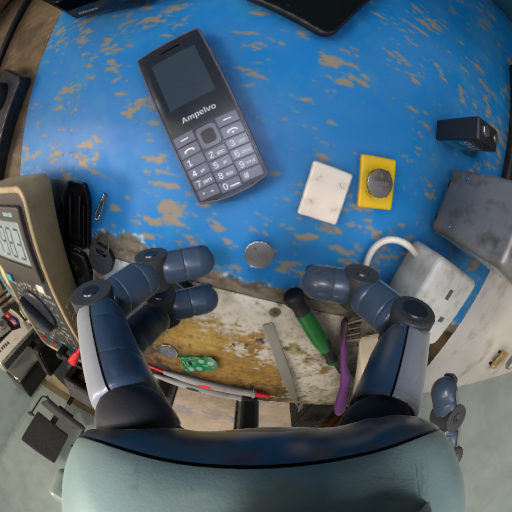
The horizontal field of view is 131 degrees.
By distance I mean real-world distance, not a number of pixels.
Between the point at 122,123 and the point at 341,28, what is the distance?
0.167m

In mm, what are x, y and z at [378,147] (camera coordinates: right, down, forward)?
(82, -73, 123)

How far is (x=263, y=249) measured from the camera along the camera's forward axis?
0.150 meters

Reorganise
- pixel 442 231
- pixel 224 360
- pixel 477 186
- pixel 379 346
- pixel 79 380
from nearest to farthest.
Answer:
pixel 379 346 → pixel 477 186 → pixel 442 231 → pixel 224 360 → pixel 79 380

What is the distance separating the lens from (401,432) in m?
0.026

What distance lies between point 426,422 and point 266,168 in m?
0.130

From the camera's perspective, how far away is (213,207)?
0.143 meters

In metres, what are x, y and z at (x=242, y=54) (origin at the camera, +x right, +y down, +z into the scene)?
(-0.009, -0.128, 0.102)

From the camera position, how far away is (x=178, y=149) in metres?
0.118

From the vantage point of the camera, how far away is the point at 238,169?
12.2cm

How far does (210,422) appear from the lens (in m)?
1.635

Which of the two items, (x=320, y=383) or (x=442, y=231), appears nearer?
(x=442, y=231)

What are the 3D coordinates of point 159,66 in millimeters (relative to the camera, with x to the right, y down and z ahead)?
(-60, -118, 95)

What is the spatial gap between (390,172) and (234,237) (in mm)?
116

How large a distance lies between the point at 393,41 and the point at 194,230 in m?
0.209

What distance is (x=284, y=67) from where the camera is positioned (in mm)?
105

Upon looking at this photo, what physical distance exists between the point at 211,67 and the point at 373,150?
0.115 meters

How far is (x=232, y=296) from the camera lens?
16.9 centimetres

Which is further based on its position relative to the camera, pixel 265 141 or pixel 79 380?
pixel 79 380

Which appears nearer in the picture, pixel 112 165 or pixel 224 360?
pixel 112 165

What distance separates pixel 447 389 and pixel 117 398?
0.500 feet

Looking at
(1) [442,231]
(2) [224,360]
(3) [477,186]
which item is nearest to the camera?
(3) [477,186]

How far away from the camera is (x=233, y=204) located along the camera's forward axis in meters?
0.142
